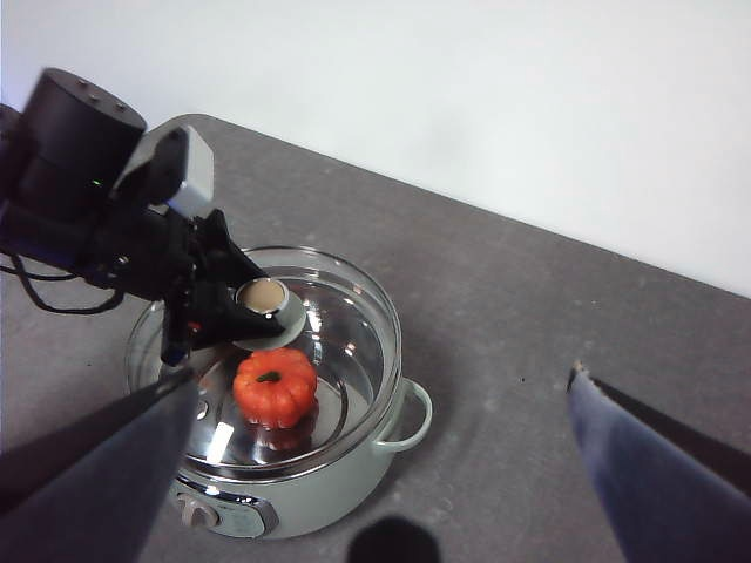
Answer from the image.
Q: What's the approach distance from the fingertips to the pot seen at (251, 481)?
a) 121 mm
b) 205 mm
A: b
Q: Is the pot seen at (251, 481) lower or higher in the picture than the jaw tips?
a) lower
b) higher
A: a
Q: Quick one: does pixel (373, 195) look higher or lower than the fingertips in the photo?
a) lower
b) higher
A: b
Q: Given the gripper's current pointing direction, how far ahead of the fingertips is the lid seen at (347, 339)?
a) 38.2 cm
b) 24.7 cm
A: a
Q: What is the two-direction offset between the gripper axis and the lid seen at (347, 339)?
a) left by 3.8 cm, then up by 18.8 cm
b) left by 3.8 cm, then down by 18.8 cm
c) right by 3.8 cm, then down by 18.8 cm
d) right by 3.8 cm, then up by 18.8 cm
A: b
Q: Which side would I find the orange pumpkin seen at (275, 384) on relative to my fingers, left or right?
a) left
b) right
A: a
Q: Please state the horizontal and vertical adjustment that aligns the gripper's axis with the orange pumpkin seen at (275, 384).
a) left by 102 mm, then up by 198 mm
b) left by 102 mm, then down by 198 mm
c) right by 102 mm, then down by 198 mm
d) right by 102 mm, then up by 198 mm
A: b
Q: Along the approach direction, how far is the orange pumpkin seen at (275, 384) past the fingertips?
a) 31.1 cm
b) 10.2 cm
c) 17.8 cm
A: a
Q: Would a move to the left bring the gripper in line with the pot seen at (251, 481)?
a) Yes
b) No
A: a
